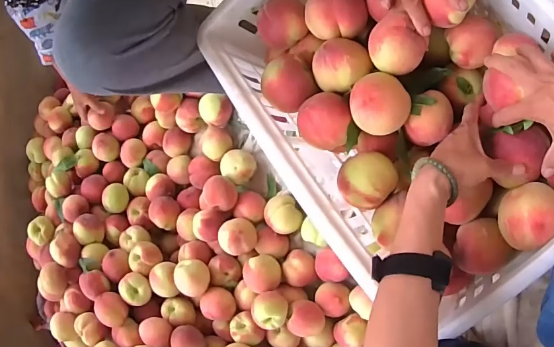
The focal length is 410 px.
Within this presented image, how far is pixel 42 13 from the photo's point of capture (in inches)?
25.83

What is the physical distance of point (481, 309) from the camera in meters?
0.366

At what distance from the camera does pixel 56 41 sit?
1.333 ft

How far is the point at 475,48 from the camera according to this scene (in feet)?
1.465

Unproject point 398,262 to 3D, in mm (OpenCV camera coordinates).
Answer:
(102, 79, 335)

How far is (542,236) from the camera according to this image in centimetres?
35.0

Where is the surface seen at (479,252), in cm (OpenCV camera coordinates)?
(22.4, 9.7, 41.6)

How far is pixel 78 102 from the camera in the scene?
0.910 metres

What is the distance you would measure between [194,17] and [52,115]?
719 mm

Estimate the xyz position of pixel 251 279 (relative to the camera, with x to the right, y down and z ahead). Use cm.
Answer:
(-5.2, 19.8, 74.3)

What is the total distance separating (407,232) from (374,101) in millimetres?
167

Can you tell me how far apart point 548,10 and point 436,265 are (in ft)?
0.934

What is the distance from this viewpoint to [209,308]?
2.422 feet

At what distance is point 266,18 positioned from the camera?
53.2 cm

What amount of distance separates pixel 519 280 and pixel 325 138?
10.92 inches

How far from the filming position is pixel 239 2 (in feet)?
1.735
